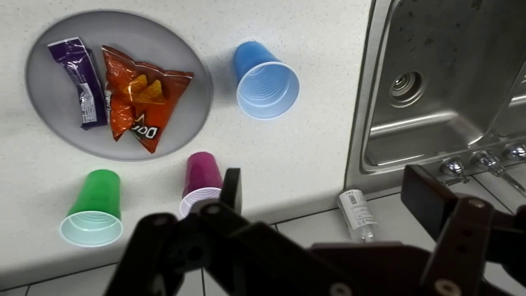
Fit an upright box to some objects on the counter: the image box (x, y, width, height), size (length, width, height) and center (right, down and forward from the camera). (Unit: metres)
- blue plastic cup: [233, 42, 67, 78]; [0.093, 0.087, 0.119]; [-0.006, -0.109, 0.459] m

